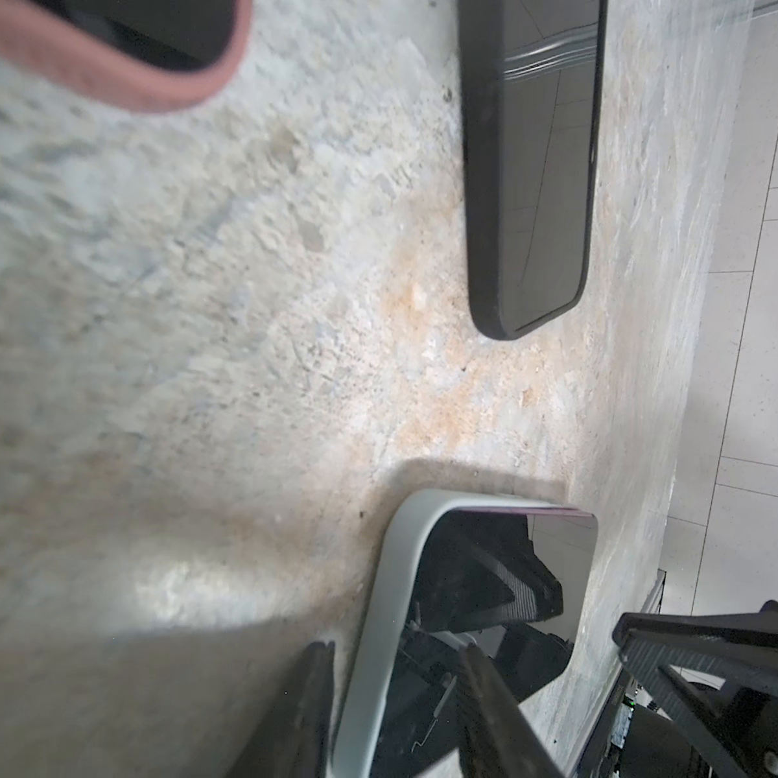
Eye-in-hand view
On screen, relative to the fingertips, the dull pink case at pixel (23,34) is higher.
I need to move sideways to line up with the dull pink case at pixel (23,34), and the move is 3.4 cm to the left.
